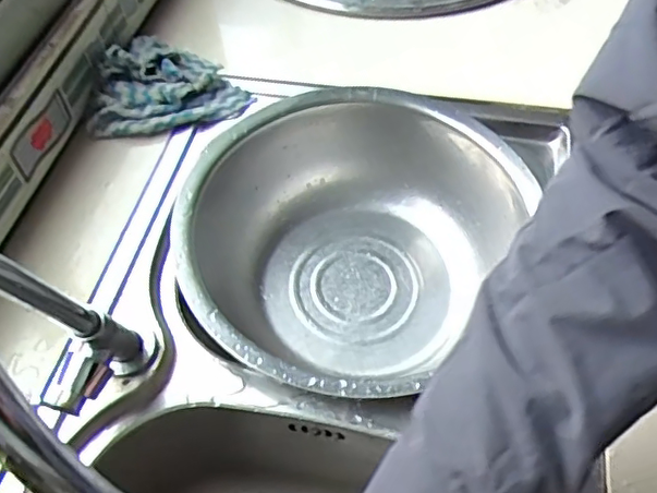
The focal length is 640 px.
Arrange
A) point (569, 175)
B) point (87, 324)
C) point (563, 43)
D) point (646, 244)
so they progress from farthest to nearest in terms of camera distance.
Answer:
point (563, 43)
point (87, 324)
point (569, 175)
point (646, 244)

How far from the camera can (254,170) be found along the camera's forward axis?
0.629 meters

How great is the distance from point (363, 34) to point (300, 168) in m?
0.226

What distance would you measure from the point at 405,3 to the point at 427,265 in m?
0.327

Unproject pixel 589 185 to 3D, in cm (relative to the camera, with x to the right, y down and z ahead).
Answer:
(13.3, -3.1, 32.5)

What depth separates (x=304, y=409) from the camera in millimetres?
474

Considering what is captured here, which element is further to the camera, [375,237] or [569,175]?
[375,237]

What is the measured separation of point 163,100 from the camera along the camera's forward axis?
636mm

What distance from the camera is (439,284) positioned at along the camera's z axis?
25.11 inches

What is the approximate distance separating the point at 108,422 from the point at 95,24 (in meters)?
0.405

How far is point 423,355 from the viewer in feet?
1.913

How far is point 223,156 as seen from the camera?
591 mm

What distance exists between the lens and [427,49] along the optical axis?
2.551ft

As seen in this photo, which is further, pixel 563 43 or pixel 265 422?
pixel 563 43

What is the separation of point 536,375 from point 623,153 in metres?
0.116

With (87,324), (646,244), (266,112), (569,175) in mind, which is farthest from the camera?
(266,112)

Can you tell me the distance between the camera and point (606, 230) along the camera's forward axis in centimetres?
30.8

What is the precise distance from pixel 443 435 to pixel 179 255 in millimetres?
277

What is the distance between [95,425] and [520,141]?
45.6 cm

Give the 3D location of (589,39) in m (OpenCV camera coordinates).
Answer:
(0.324, -0.256, 0.793)

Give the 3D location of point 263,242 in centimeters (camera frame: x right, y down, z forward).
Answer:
(-6.6, -0.4, 64.8)

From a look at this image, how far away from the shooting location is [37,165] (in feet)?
1.898

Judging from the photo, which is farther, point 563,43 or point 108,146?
point 563,43
